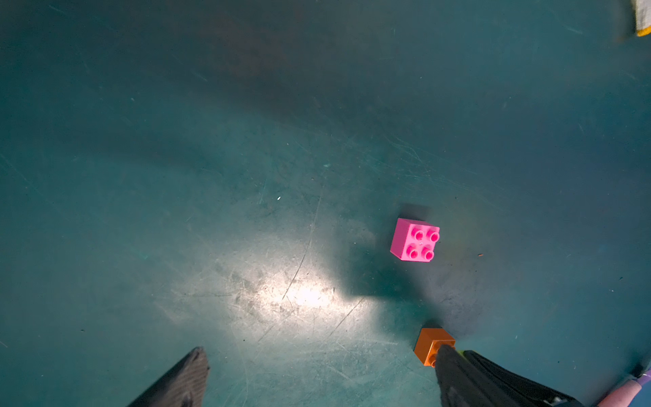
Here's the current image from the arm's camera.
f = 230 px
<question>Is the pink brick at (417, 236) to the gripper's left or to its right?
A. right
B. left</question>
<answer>A.</answer>
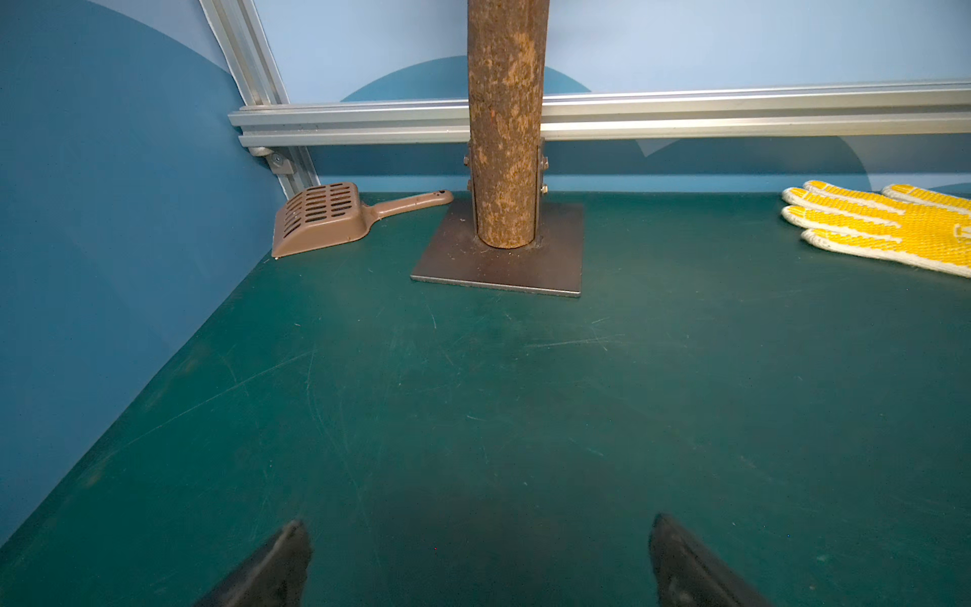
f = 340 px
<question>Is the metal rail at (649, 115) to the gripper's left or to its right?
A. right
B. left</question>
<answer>A.</answer>
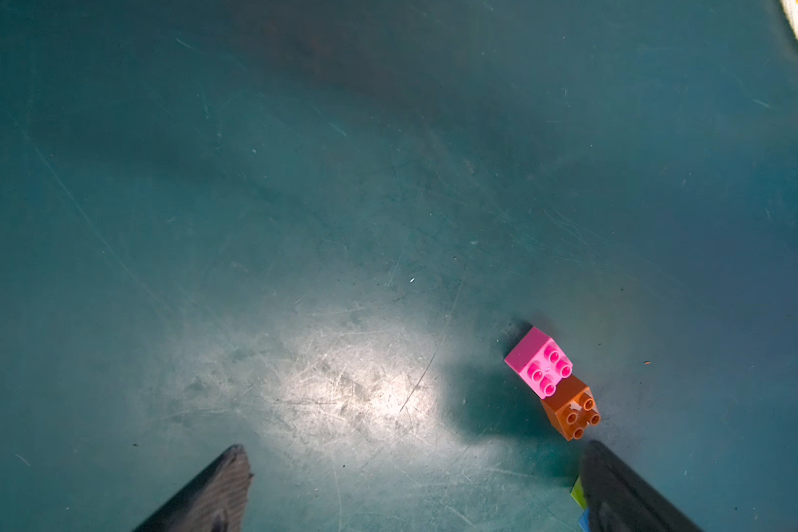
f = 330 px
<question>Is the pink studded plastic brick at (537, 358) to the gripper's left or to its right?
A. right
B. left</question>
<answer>A.</answer>
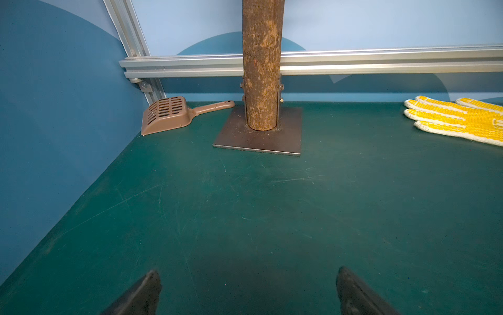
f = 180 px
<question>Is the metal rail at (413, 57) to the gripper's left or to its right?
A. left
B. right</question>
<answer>B.</answer>
